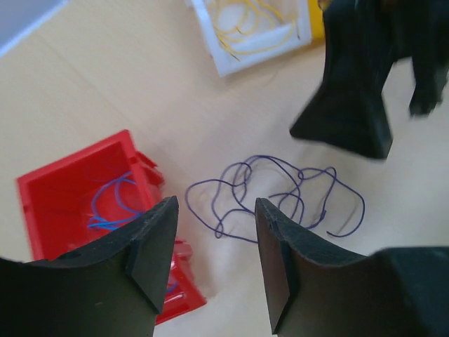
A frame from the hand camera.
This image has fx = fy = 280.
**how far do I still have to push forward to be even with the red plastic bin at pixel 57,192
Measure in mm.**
Close to 85mm.

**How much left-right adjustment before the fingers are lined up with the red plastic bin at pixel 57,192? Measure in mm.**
Something like 175mm to the left.

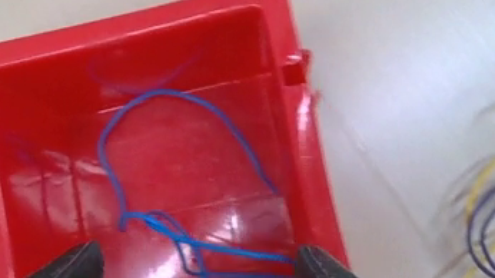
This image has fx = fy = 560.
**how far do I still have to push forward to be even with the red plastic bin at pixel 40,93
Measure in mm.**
Close to 85mm.

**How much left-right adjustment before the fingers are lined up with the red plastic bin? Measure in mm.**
Something like 63mm to the left.

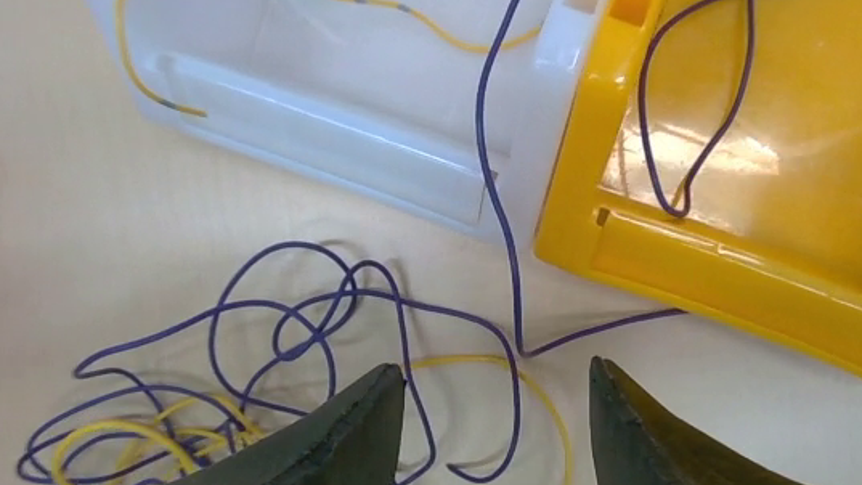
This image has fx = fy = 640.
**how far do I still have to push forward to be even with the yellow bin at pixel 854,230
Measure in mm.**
Close to 62mm.

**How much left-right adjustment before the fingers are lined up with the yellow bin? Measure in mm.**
Something like 112mm to the right.

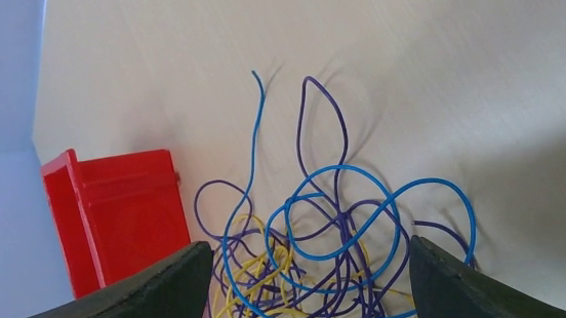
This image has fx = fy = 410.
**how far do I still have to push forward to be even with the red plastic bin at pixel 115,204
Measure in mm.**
Close to 114mm.

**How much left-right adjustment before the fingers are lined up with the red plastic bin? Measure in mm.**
Something like 155mm to the left.

